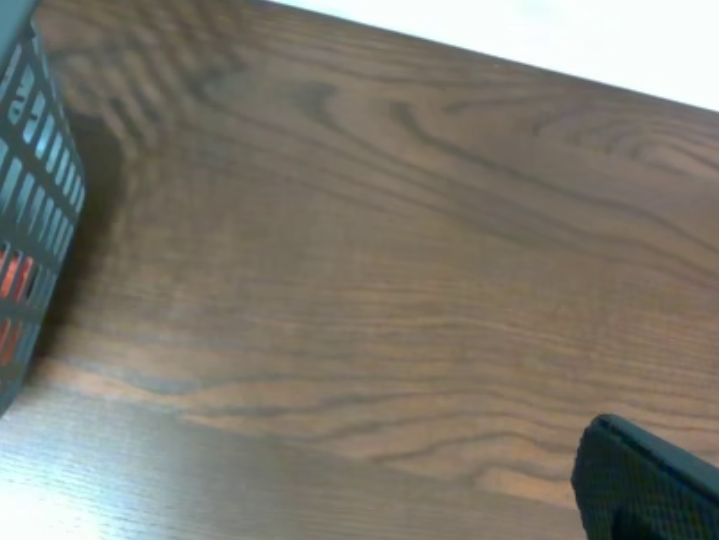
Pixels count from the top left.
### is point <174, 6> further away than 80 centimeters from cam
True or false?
False

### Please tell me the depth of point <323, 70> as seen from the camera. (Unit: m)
It's roughly 0.487 meters from the lens.

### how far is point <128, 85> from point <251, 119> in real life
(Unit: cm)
Straight line: 10.6 centimeters.

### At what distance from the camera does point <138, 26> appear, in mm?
About 463 millimeters from the camera.

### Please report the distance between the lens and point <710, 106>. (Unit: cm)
54.4 centimeters from the camera.

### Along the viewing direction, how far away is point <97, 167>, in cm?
Maybe 43.5 centimeters.

